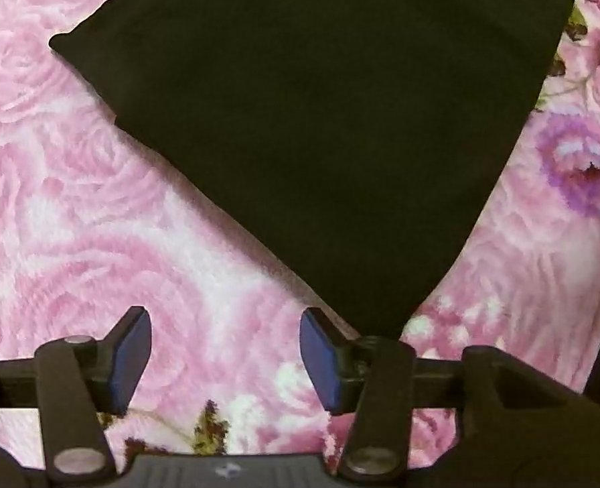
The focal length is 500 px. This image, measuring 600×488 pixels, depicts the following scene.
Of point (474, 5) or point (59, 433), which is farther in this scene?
point (474, 5)

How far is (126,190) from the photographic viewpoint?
36.5cm

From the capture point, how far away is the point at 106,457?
61mm

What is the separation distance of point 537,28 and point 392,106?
20.2cm

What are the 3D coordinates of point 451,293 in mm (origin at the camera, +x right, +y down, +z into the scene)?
(118, 39, 371)

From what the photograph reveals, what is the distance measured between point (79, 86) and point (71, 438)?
39.4cm

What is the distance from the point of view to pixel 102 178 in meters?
0.364

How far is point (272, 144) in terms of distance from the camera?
1.166 ft

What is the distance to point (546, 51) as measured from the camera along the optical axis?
414mm

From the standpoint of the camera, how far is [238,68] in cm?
36.5

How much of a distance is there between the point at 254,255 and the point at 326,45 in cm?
17.8

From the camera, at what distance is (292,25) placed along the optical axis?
15.02 inches

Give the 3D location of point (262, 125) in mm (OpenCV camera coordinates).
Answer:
(-27, -88, 358)

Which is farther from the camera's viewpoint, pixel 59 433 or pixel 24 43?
pixel 24 43

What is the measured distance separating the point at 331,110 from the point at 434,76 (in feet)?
0.335

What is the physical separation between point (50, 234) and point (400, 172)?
27.0 cm

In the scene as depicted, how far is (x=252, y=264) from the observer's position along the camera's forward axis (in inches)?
14.18

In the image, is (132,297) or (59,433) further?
(132,297)

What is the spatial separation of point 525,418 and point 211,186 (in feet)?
0.988

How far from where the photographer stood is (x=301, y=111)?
0.363 meters

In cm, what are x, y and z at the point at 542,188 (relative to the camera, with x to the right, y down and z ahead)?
(21.7, -4.5, 40.1)
